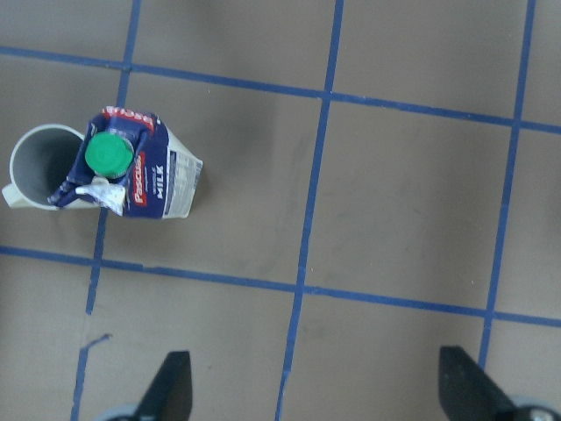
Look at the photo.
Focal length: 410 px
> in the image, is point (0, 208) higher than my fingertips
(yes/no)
yes
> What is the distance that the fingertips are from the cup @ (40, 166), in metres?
0.387 m
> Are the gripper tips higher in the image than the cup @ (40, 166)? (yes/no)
no
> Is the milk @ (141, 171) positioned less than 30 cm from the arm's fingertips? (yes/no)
yes
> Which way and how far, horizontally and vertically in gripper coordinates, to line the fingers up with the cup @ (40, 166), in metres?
left 0.264 m, up 0.074 m
